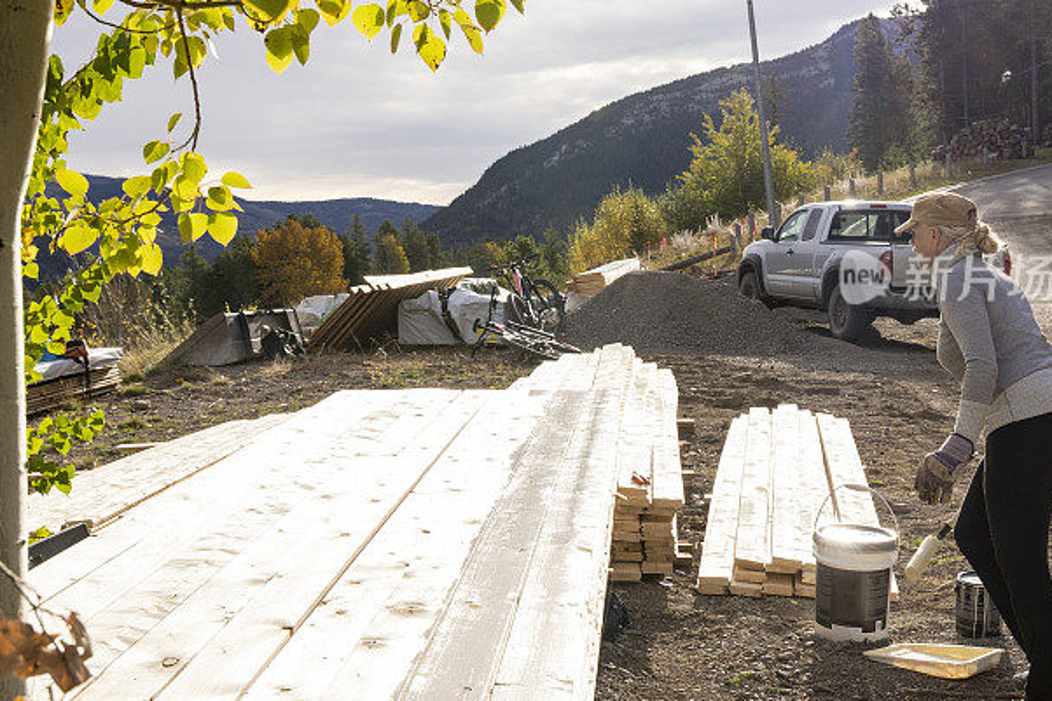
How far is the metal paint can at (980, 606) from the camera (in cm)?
494.1
